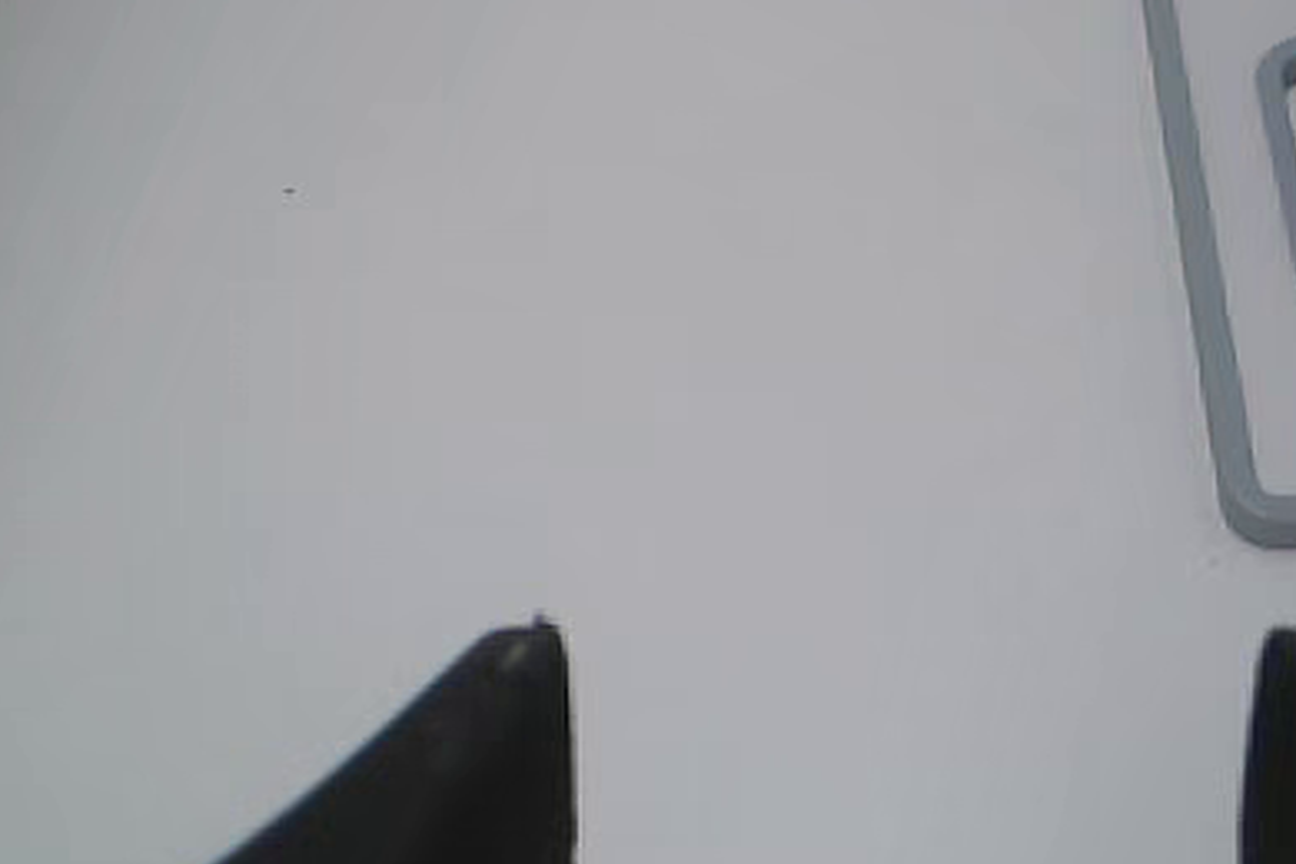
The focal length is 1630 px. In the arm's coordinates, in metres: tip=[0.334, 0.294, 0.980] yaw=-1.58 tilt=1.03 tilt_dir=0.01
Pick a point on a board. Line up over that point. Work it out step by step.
Board: at (1241, 237)
Spot straight below the gripper: below the picture
Gap right in the picture ~ 0.086 m
Gap up in the picture ~ 0.242 m
Picture right, in the arm's axes = (cos(yaw), sin(yaw)) = (cos(-1.58), sin(-1.58)) = (-0.009, -1.000)
Picture up, in the arm's axes = (-sin(yaw), cos(yaw)) = (1.000, -0.009)
Move = gap right * picture right + gap up * picture up = 0.086 * (-0.009, -1.000) + 0.242 * (1.000, -0.009) = (0.241, -0.088) m
Goal = tip + move = (0.334, 0.294) + (0.241, -0.088) = (0.575, 0.206) m
Distance to move = sqrt(0.241**2 + (-0.088)**2) = 0.257 m
Lined up before moving (within 0.02 m)? 0.257 >= 0.02, so no
